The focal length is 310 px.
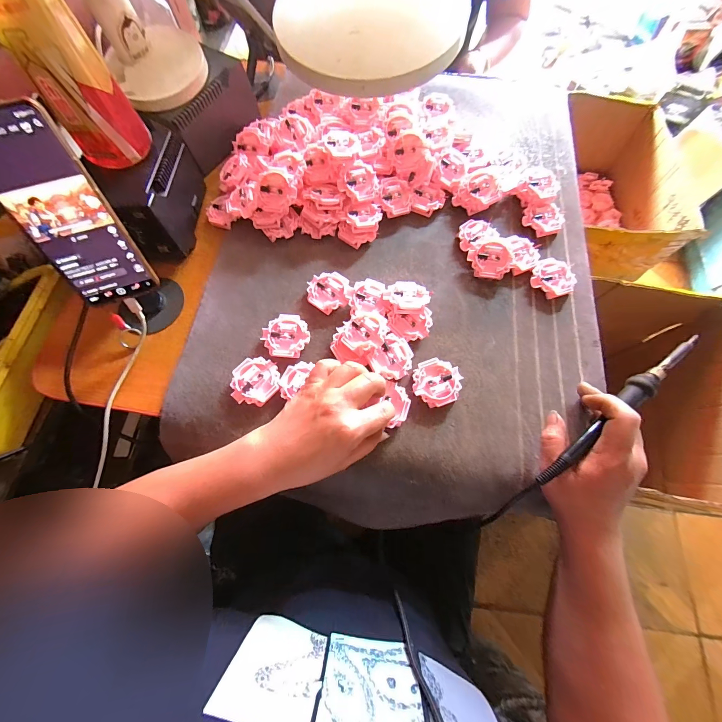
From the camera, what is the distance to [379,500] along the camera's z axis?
0.342 meters

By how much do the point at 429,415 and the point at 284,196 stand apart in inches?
12.89

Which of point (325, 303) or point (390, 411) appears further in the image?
point (325, 303)

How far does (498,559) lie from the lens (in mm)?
870

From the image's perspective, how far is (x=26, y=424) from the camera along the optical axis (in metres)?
0.396

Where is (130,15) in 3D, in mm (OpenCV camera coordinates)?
(-280, -421, 372)

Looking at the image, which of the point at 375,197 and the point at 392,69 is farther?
the point at 375,197

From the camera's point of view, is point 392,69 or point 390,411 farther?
point 390,411

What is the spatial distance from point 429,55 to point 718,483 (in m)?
0.835

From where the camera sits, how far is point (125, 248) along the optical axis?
0.310 metres

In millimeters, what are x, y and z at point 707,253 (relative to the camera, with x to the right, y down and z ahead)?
(1236, -383, 1090)

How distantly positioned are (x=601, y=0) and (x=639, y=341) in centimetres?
188.1

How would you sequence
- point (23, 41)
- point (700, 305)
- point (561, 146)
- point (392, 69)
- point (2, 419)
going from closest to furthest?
point (392, 69) < point (23, 41) < point (2, 419) < point (561, 146) < point (700, 305)

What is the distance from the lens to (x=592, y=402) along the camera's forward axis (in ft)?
0.954

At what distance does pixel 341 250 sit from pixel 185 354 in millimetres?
238

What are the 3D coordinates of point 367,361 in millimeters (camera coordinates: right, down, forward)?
(7, 1, 345)

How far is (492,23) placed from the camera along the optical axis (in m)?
0.733

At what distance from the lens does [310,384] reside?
0.962 ft

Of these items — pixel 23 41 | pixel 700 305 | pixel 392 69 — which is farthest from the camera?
pixel 700 305

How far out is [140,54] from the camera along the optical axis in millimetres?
405

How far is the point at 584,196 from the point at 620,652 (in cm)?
109.2

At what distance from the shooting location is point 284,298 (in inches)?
15.42

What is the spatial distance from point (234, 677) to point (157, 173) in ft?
1.599
